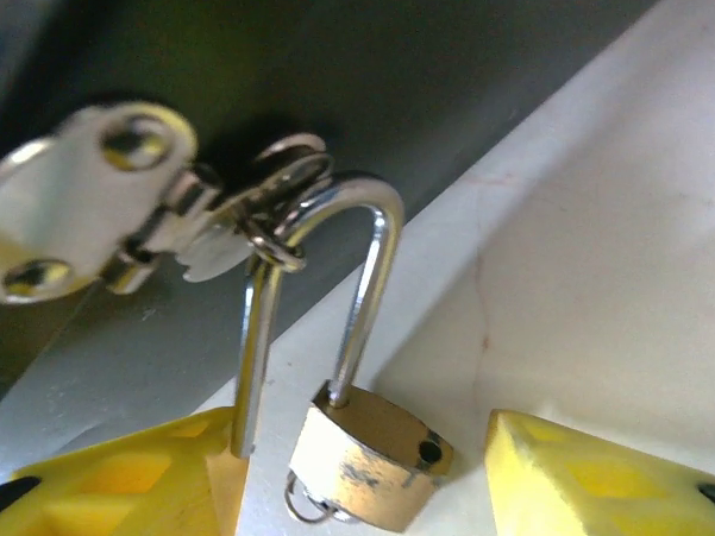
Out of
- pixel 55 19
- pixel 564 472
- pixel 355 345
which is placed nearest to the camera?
pixel 55 19

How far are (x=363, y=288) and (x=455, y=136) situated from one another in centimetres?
3.1

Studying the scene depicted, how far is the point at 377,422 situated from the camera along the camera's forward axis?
99 millimetres

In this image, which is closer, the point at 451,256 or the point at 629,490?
the point at 629,490

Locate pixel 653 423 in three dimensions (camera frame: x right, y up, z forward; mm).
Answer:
(55, -29, 85)

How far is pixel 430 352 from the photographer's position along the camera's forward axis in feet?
0.342

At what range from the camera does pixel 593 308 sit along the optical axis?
89mm

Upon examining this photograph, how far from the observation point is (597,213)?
8.8 centimetres

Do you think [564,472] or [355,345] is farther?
[355,345]

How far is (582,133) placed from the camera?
8.8 cm

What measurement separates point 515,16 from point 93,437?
0.122 meters

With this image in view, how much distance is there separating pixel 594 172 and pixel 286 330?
8.0 cm

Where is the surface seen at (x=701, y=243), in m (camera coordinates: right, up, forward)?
(0.060, 0.004, 0.081)

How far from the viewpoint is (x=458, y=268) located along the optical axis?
10.0 cm

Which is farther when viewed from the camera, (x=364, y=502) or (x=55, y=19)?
(x=364, y=502)

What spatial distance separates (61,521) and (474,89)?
84mm

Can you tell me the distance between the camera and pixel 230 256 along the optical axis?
64mm

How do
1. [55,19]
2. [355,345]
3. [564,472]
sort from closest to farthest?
[55,19] → [564,472] → [355,345]

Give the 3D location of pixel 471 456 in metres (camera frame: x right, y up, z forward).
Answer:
(0.025, -0.041, 0.101)

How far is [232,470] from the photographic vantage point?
8.4 centimetres

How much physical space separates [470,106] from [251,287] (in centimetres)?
4.6

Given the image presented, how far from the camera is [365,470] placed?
9.3 cm
